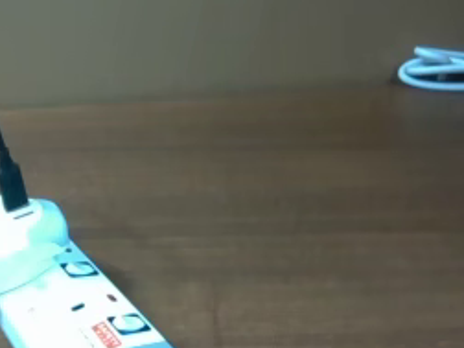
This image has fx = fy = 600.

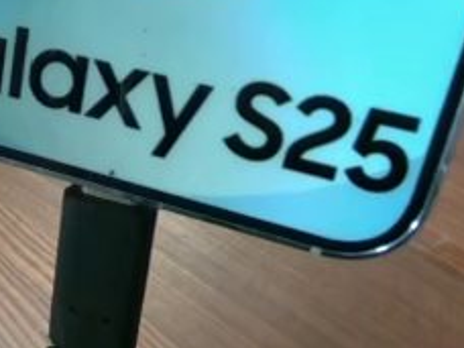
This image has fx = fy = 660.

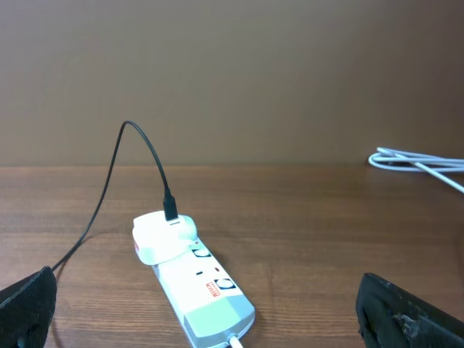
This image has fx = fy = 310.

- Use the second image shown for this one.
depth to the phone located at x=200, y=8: 7.3 cm.
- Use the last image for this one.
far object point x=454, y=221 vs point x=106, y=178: Point x=106, y=178.
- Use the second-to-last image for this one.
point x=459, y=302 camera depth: 36.6 cm.
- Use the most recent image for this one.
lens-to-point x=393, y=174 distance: 61.4 cm.
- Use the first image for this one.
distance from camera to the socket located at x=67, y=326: 30.0 cm.
